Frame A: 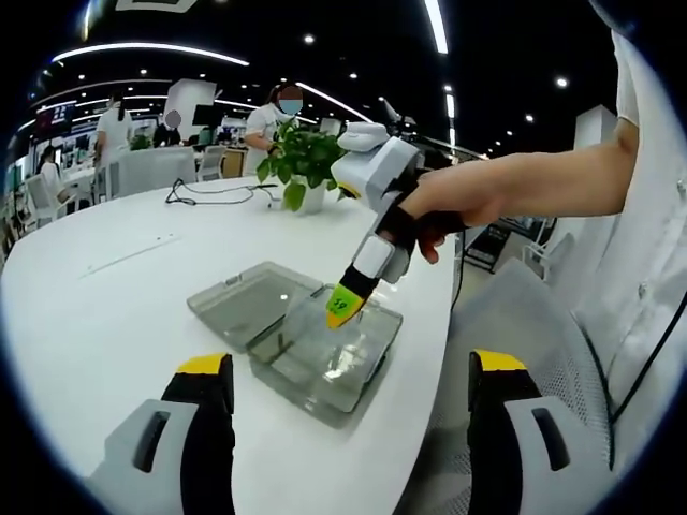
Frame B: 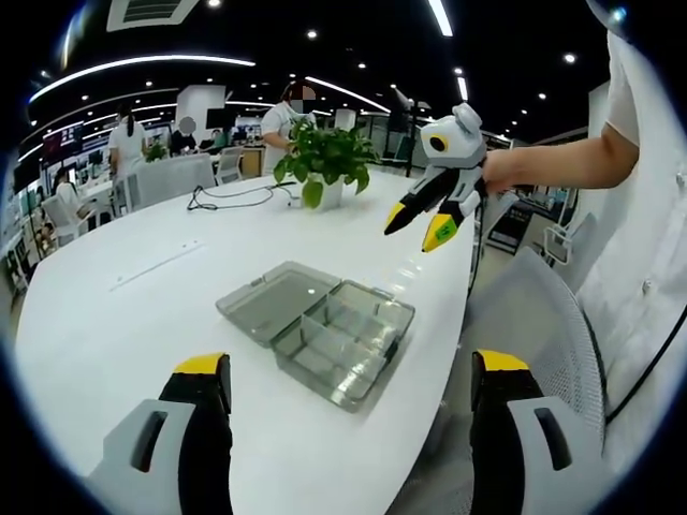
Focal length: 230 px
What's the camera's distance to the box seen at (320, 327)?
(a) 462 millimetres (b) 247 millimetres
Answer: (b) 247 millimetres
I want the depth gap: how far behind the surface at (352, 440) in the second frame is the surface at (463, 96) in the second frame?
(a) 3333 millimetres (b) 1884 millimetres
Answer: (a) 3333 millimetres
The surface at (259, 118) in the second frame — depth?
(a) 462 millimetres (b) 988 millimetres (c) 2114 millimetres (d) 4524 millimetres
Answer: (d) 4524 millimetres
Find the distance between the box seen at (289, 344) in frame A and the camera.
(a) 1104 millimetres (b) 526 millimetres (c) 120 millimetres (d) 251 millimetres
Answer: (d) 251 millimetres
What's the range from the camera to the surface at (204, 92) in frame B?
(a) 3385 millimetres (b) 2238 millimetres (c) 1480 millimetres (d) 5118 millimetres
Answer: (a) 3385 millimetres
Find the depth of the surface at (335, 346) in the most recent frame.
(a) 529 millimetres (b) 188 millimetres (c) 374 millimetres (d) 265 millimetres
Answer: (d) 265 millimetres
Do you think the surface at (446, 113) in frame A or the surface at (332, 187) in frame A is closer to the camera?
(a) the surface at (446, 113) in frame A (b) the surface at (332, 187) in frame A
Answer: (b) the surface at (332, 187) in frame A
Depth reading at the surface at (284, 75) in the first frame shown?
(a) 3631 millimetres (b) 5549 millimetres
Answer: (a) 3631 millimetres
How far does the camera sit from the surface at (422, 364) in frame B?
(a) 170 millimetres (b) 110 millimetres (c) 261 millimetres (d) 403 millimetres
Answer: (c) 261 millimetres
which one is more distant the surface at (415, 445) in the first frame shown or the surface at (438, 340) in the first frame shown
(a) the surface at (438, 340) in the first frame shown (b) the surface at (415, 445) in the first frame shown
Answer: (a) the surface at (438, 340) in the first frame shown
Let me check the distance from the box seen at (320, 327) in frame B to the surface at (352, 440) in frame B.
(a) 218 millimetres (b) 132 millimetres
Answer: (b) 132 millimetres
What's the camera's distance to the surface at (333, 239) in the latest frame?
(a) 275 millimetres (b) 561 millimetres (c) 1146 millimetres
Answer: (b) 561 millimetres
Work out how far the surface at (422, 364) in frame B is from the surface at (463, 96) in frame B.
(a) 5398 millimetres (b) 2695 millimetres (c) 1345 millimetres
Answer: (a) 5398 millimetres
